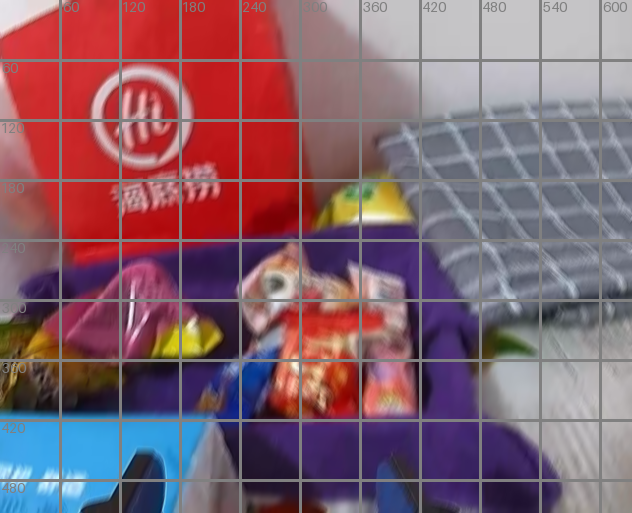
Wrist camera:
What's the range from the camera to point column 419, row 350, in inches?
9.3 inches.
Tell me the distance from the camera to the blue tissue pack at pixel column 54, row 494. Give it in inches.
4.9 inches.
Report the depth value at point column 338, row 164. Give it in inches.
17.9 inches.
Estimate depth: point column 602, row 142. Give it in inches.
14.7 inches.
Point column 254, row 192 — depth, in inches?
14.0 inches.
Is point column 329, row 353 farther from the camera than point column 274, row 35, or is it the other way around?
Point column 274, row 35.
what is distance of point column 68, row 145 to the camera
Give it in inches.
13.2 inches.
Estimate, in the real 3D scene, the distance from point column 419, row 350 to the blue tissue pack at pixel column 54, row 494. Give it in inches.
7.4 inches.
